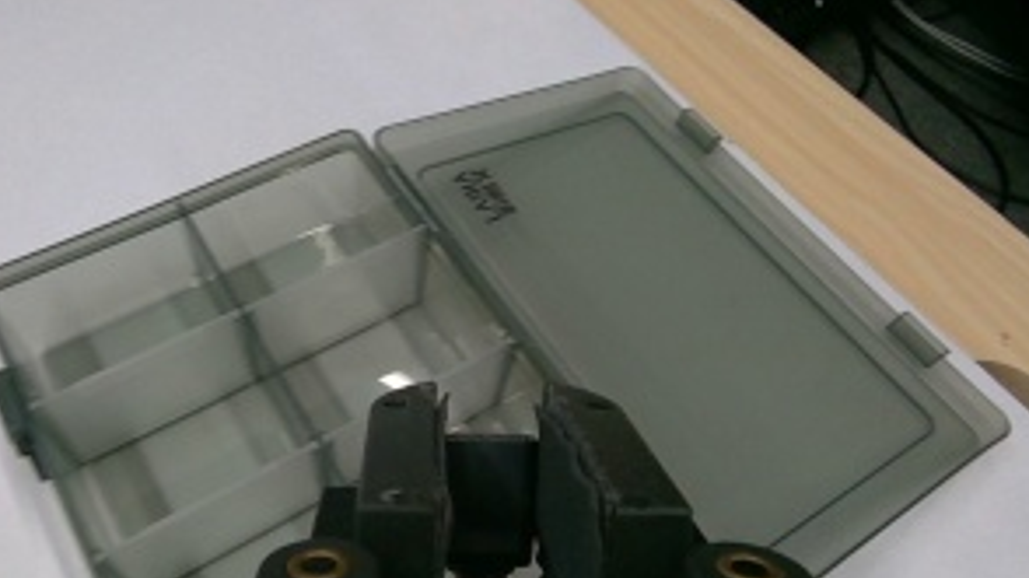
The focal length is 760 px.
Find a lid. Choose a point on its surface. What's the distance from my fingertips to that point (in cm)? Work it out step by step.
Where the fingertips would meet: at (472, 433), depth ~ 11.2 cm
Lid: at (677, 299), depth ~ 27.5 cm
Forward = object depth - fingertip depth = 27.5 - 11.2 = 16.3 cm
Right of the fingertips ~ 8.7 cm
Down from the fingertips ~ -3.9 cm
Distance = sqrt(forward**2 + right**2 + down**2) = sqrt(16.3**2 + 8.7**2 + (-3.9)**2) = 18.9 cm
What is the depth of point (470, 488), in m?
0.09
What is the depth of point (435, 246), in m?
0.25
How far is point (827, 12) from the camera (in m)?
1.48
